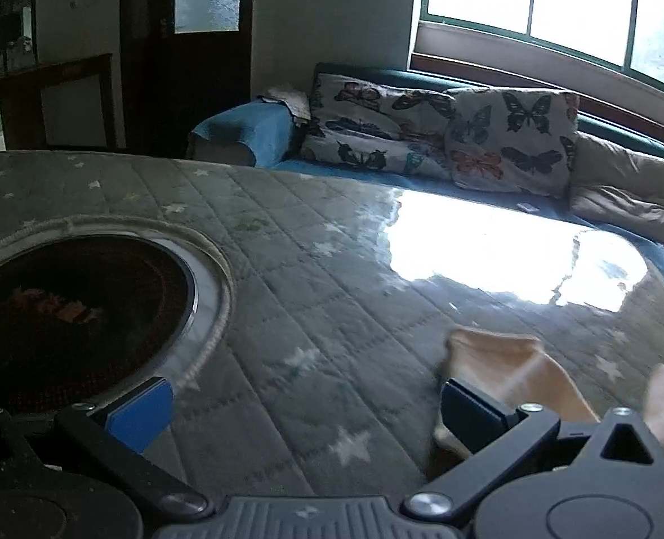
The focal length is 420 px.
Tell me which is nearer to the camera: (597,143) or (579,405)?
(579,405)

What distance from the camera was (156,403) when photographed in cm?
10.9

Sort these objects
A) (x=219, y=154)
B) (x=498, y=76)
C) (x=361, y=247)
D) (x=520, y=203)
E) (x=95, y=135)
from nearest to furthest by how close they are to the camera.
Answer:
(x=361, y=247) < (x=219, y=154) < (x=520, y=203) < (x=498, y=76) < (x=95, y=135)

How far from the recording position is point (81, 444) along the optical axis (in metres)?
0.069

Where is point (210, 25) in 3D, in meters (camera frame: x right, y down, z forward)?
(-0.736, -1.545, 2.233)

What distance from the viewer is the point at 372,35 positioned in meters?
1.761

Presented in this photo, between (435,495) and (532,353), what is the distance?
0.238m

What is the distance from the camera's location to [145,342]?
267 mm

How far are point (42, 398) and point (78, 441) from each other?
19.6cm

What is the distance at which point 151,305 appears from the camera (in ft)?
0.994

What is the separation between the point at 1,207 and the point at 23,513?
0.561 meters

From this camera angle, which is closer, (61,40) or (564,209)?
(564,209)

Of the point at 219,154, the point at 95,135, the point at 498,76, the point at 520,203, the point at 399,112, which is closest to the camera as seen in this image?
the point at 219,154

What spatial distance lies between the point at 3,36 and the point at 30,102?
0.827 metres

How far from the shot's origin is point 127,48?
204.5 cm

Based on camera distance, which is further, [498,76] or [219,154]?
[498,76]

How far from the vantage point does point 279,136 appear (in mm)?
1510

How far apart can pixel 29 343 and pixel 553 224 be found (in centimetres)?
58.1

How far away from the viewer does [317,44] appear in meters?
1.833

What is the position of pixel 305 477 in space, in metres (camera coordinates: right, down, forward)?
(-0.012, 0.104, 0.192)

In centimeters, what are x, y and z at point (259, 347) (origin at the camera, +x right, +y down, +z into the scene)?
(-4.8, 5.1, 27.0)

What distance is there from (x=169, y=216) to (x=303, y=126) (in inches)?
53.77

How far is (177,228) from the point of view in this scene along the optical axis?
15.72 inches
